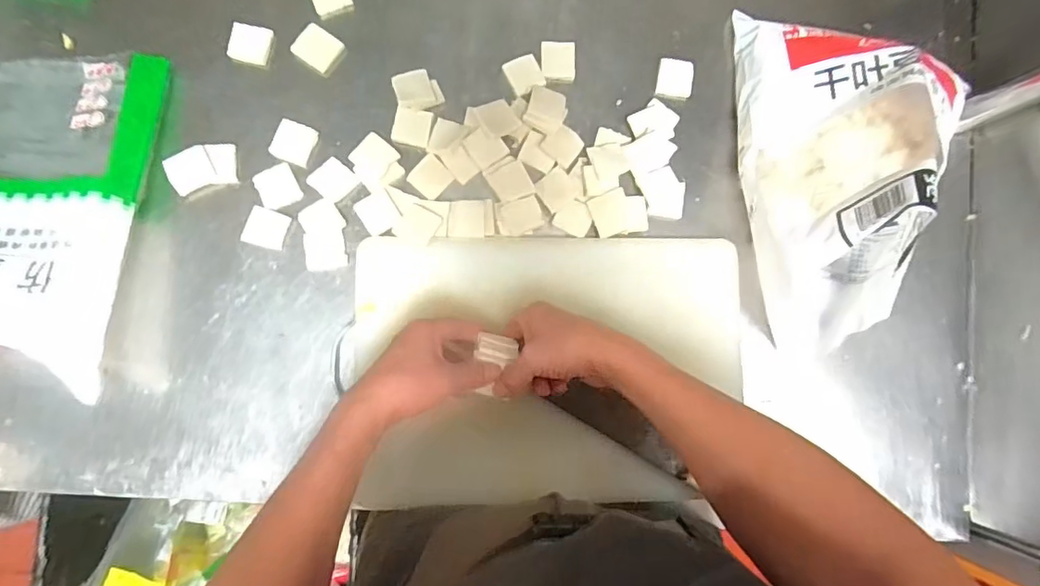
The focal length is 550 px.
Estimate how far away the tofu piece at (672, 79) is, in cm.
67.1
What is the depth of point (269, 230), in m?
0.617
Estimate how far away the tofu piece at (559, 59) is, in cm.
66.2
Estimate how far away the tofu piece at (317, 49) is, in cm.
64.7
